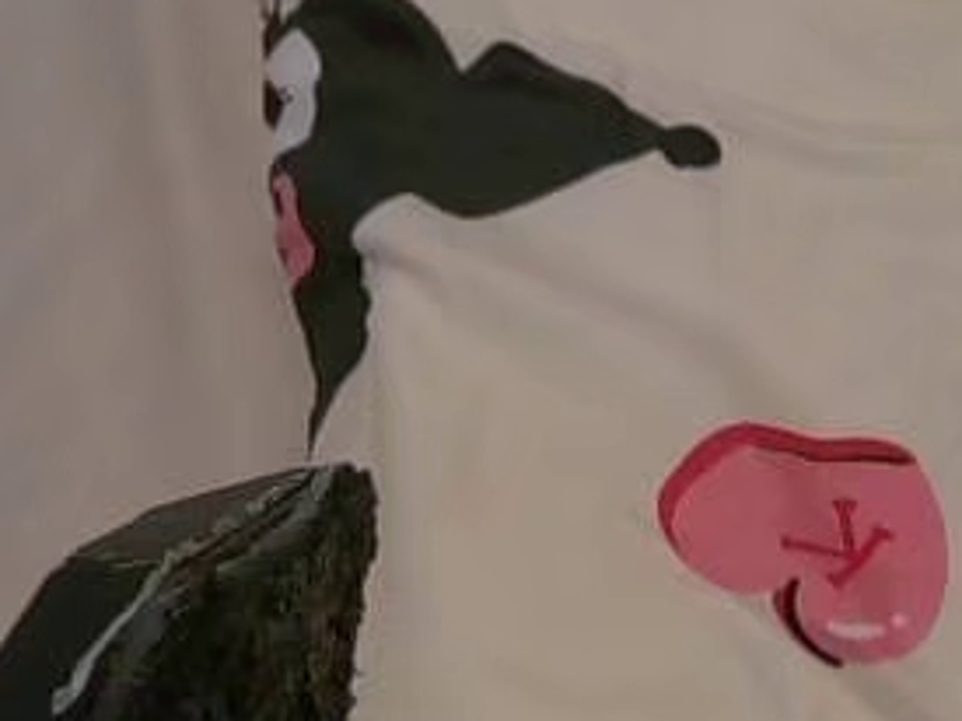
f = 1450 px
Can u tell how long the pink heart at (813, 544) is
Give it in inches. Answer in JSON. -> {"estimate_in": 2.9}
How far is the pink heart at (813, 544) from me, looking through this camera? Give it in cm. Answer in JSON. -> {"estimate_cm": 34.8}
